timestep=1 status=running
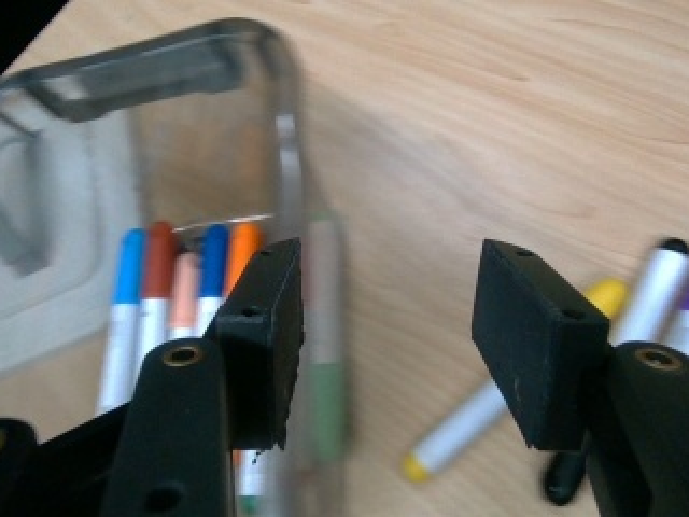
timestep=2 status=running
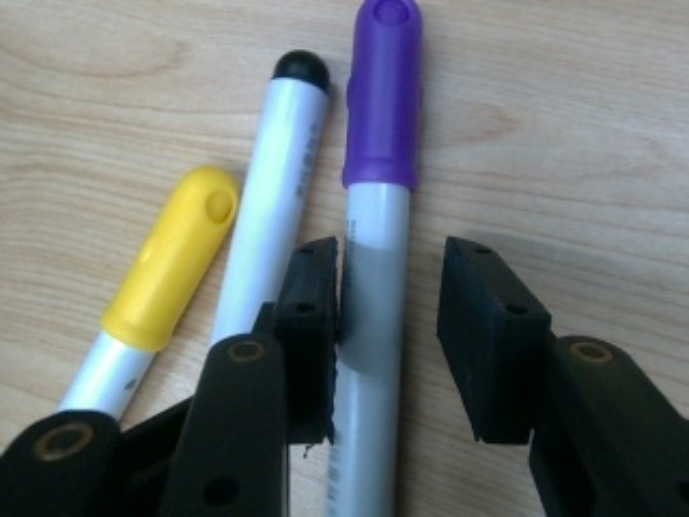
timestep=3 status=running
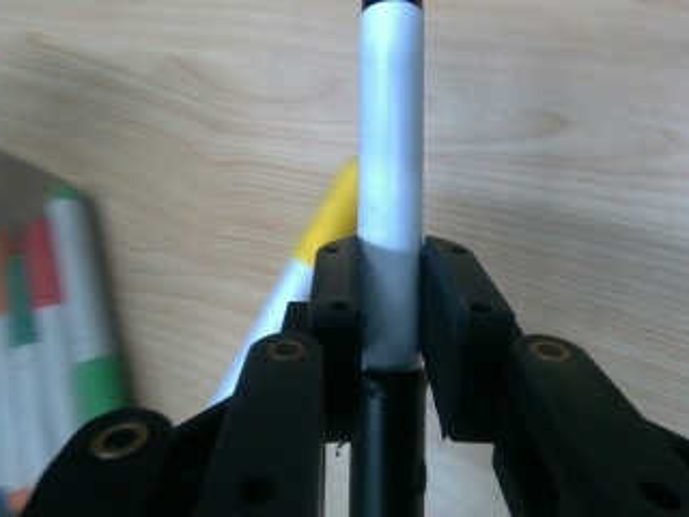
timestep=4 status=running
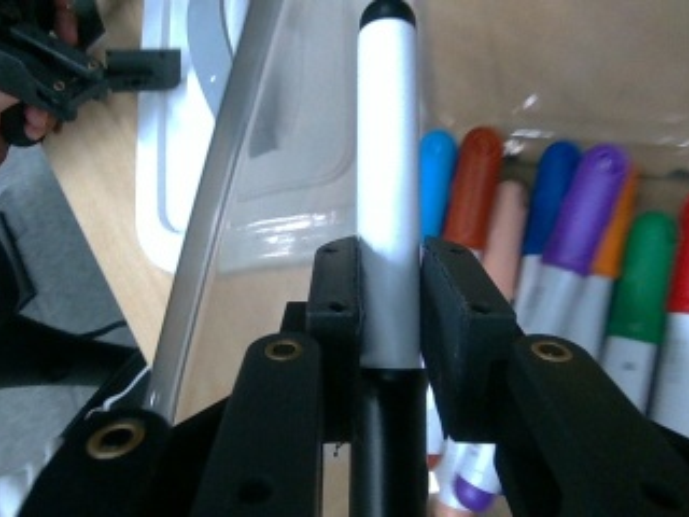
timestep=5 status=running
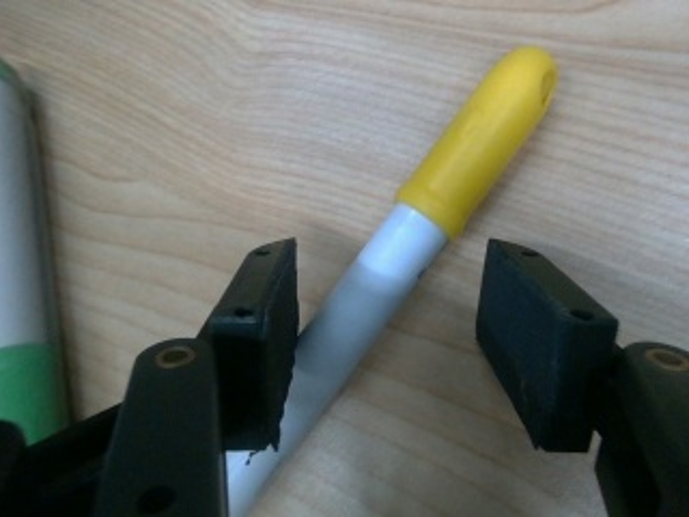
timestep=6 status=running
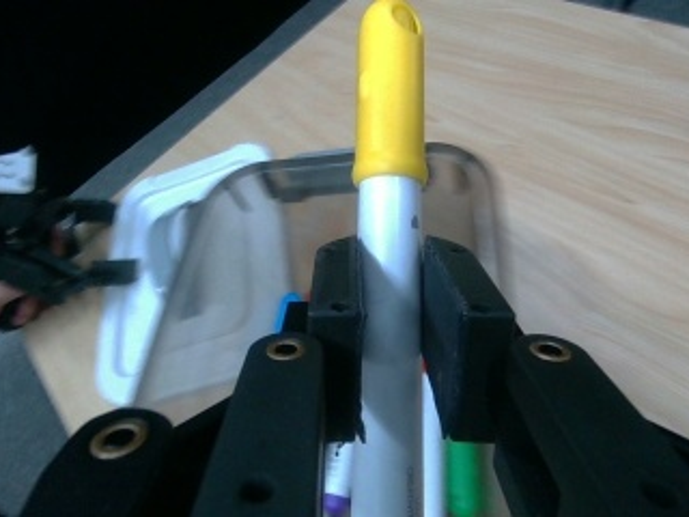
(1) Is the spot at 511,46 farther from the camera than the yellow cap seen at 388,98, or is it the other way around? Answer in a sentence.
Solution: Between the yellow cap seen at 388,98 and the spot at 511,46, the one that lies farther from the camera is the spot at 511,46.
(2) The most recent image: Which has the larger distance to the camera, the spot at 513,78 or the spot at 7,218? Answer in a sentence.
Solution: Of the two, the spot at 513,78 and the spot at 7,218, the farther is the spot at 513,78.
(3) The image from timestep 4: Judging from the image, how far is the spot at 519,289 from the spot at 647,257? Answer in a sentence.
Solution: The Euclidean distance from the spot at 519,289 to the spot at 647,257 measures 4.4 cm.
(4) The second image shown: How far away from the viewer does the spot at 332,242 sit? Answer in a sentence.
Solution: Along the camera's viewing axis, the spot at 332,242 is 10.4 cm out.
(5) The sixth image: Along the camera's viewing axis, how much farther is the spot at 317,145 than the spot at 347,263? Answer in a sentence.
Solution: The additional distance from the camera to the spot at 317,145, beyond the spot at 347,263, is 36.1 cm.
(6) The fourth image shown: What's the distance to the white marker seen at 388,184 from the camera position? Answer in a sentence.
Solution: The picture puts the white marker seen at 388,184 at a depth of 10.4 cm.
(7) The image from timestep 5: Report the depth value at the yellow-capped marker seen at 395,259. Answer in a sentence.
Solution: Relative to the camera, the yellow-capped marker seen at 395,259 sits at a depth of 10.2 cm.
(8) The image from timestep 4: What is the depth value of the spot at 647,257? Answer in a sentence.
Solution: Along the camera's viewing axis, the spot at 647,257 is 16.4 cm out.
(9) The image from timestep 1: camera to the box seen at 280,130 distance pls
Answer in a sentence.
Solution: The distance between the lens and the box seen at 280,130 is 15.6 cm.
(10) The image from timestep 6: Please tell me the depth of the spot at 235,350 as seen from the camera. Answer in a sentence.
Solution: From where the picture was taken, the spot at 235,350 is about 35.2 cm away.
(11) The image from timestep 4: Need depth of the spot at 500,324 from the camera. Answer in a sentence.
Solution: The spot at 500,324 has a depth from the camera of 7.5 cm.
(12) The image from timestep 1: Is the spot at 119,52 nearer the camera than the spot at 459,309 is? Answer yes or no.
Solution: Yes
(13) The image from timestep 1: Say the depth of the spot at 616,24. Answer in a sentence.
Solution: The picture puts the spot at 616,24 at a depth of 27.9 cm.
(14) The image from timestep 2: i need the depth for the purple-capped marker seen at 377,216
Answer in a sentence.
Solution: The picture puts the purple-capped marker seen at 377,216 at a depth of 9.1 cm.
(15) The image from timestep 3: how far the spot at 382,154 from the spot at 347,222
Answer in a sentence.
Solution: The straight-line distance between the spot at 382,154 and the spot at 347,222 is 7.6 cm.
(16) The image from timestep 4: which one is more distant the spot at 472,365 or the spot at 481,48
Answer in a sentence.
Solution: Between the spot at 472,365 and the spot at 481,48, the greater distance from the camera belongs to the spot at 481,48.
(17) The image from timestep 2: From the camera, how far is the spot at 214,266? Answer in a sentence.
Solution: The camera sees the spot at 214,266 at a depth of 12.3 cm.
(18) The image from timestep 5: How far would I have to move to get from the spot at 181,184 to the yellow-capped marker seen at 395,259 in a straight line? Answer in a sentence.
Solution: Going straight from the spot at 181,184 to the yellow-capped marker seen at 395,259 covers 6.9 cm.
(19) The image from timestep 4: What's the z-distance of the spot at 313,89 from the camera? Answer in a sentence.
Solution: From the lens, the spot at 313,89 is about 23.8 cm away.
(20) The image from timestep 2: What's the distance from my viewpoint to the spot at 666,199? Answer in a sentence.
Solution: From the lens, the spot at 666,199 is about 10.3 cm away.
